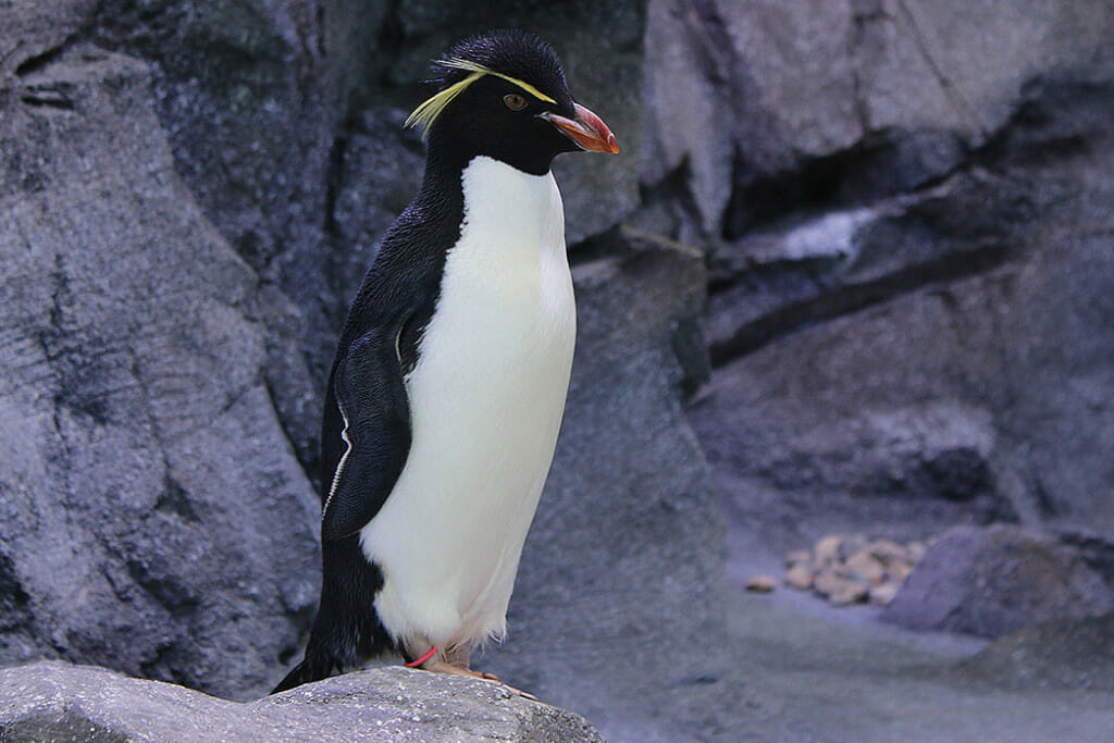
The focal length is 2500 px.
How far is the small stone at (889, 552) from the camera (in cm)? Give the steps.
Edge pixels: (869, 552), (909, 552)
True size ≈ 12.1 cm
Size in pixels = 909 - 869 = 40 px
Distance from the camera = focal length × true size / size in pixels = 2500 × 12.1 / 40 = 756.2 cm
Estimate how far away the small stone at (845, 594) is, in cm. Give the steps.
Edge pixels: (829, 593), (868, 595)
True size ≈ 11.2 cm
Size in pixels = √((868 - 829)² + (595 - 593)²) = 39 px
Distance from the camera = focal length × true size / size in pixels = 2500 × 11.2 / 39 = 717.9 cm
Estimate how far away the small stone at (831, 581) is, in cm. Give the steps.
Edge pixels: (812, 584), (855, 584)
True size ≈ 12.5 cm
Size in pixels = 855 - 812 = 43 px
Distance from the camera = focal length × true size / size in pixels = 2500 × 12.5 / 43 = 726.7 cm
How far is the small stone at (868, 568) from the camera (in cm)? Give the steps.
Edge pixels: (849, 556), (882, 582)
True size ≈ 12.4 cm
Size in pixels = √((882 - 849)² + (582 - 556)²) = 42 px
Distance from the camera = focal length × true size / size in pixels = 2500 × 12.4 / 42 = 738.1 cm
